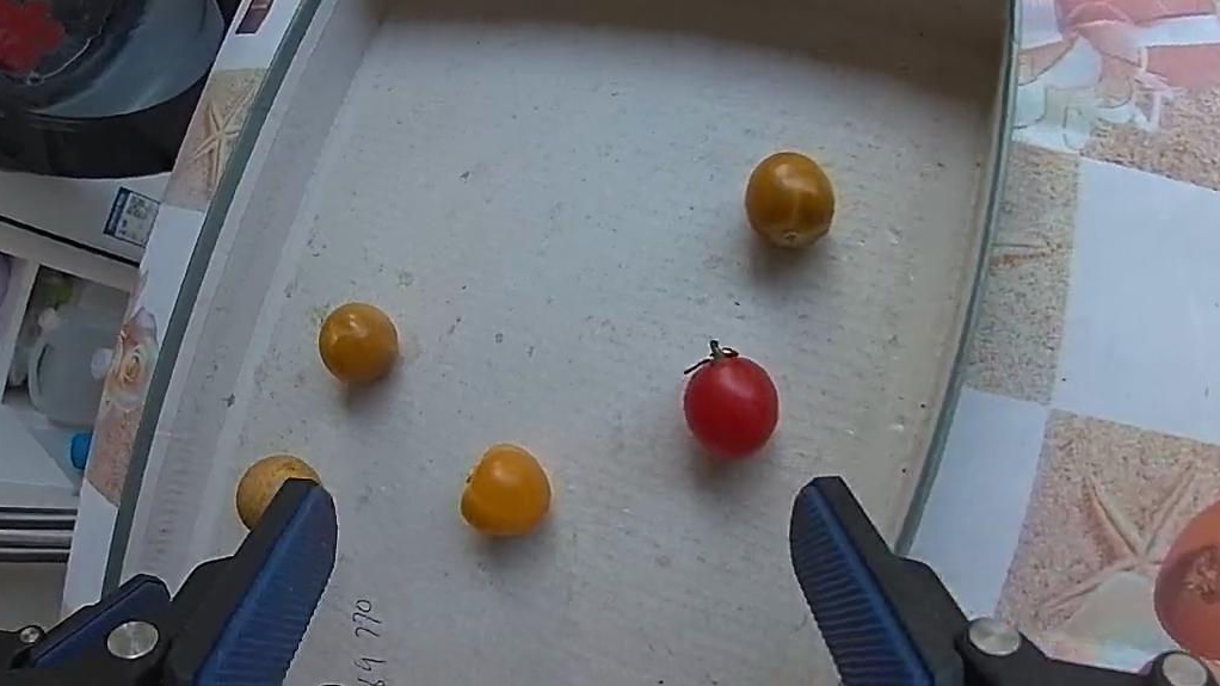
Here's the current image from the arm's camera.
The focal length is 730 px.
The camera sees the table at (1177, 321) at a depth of 13.0 cm.
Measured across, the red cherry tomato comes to 2.4 cm.
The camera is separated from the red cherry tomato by 15.4 cm.
